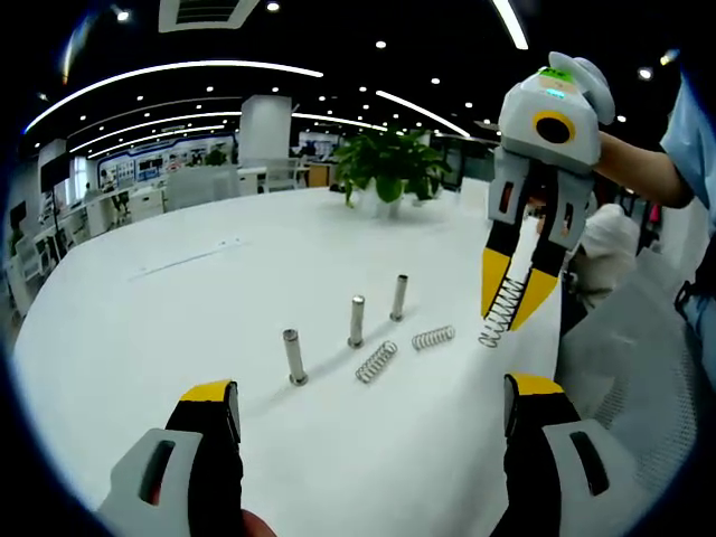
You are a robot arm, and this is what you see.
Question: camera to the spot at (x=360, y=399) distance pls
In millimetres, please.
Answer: 186 millimeters

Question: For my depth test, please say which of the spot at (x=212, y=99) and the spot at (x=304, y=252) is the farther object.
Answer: The spot at (x=212, y=99)

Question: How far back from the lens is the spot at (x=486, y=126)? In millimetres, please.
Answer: 4784 millimeters

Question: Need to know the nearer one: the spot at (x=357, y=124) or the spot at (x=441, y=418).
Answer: The spot at (x=441, y=418)

